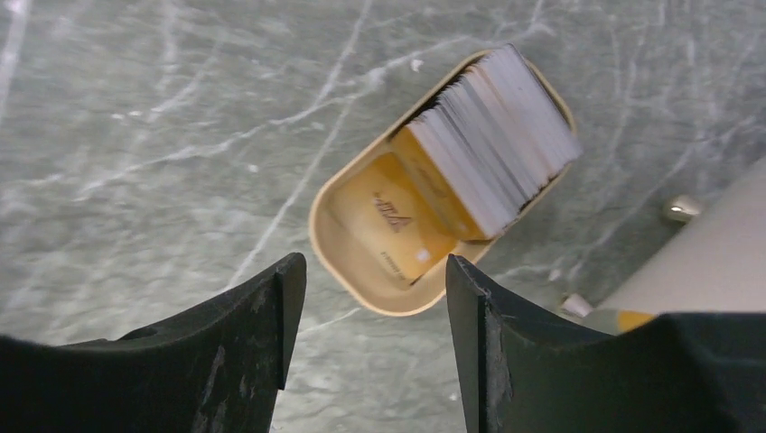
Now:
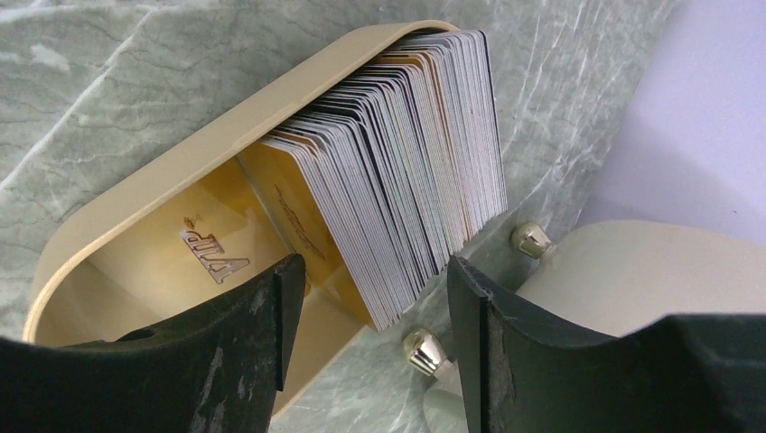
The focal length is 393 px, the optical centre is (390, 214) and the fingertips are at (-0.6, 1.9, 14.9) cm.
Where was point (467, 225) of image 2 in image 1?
[546, 165]
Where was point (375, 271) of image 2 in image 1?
[479, 200]
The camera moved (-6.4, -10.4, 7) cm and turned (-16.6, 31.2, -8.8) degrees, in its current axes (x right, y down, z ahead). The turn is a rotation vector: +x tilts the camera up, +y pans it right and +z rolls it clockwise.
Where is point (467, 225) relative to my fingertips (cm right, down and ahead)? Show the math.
Match in image 1: (546, 165)
Lens distortion: small
With the camera's turn undone = (546, 165) rotated by (16.6, -31.2, 8.8) degrees = (341, 55)
Shift in y = 55 - 225 = -170 px
Pixels from centre = 55 - 214 = -159 px
Depth = (focal length · move down - pixels from centre · move ahead) / shift = (393 · (-10.4) - (-159) · 7) / (-170) = (-4087.2 - (-1113)) / (-170) = -2974.2 / (-170) = 17.5 cm
Right of the camera = (x - centre x) · depth / focal length = (467 - 390) · 17.5 / 393 = 3.4 cm
Down from the camera = (y - centre y) · depth / focal length = (225 - 214) · 17.5 / 393 = 0.5 cm
From the fingertips = (right, down, depth) - fingertips = (3.4, 0.5, 17.5) - (-0.6, 1.9, 14.9) = (4.0, -1.4, 2.6) cm
Is that point where the fingertips would close? no
